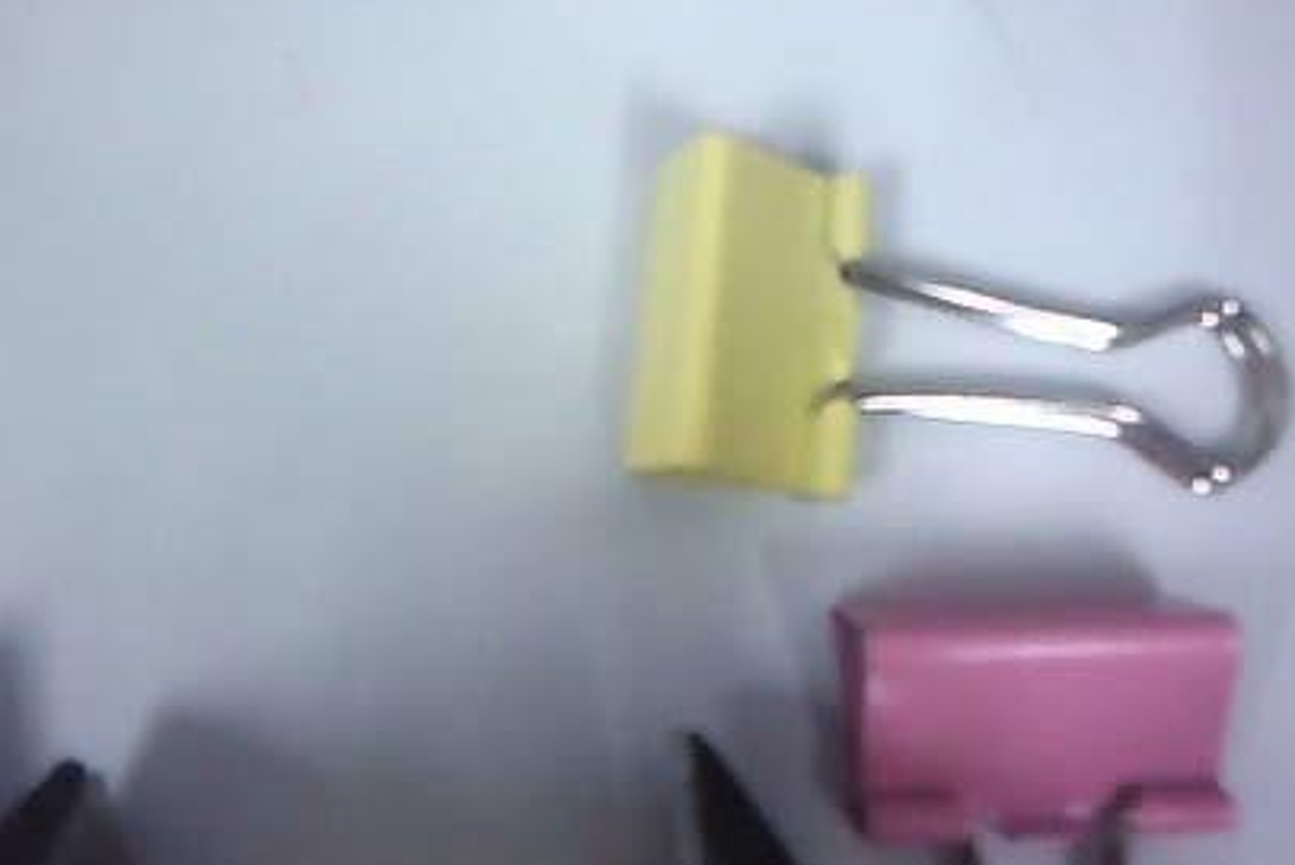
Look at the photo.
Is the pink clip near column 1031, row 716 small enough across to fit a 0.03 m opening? yes
